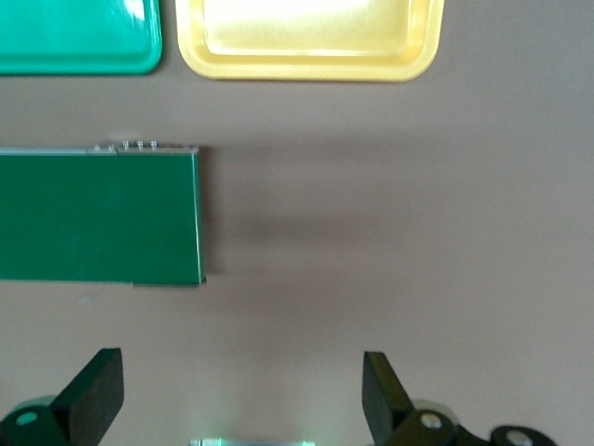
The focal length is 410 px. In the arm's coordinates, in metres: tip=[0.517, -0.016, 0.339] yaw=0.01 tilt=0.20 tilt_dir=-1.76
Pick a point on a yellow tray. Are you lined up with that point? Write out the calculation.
Yellow tray: pixel (261, 17)
Spot straight below the gripper: (272, 175)
Gap right in the picture ≈ -0.011 m
Gap up in the picture ≈ 0.172 m
Picture right, in the arm's axes = (cos(yaw), sin(yaw)) = (cos(0.01), sin(0.01)) = (1.000, 0.010)
Picture up, in the arm's axes = (-sin(yaw), cos(yaw)) = (-0.010, 1.000)
Move = gap right × picture right + gap up × picture up = -0.011 × (1.000, 0.010) + 0.172 × (-0.010, 1.000) = (-0.013, 0.172) m
Goal = tip + move = (0.517, -0.016) + (-0.013, 0.172) = (0.504, 0.156) m
Length of the move = √((-0.013)² + 0.172²) = 0.172 m
Lined up (within 0.02 m)? 0.172 ≥ 0.02, so no
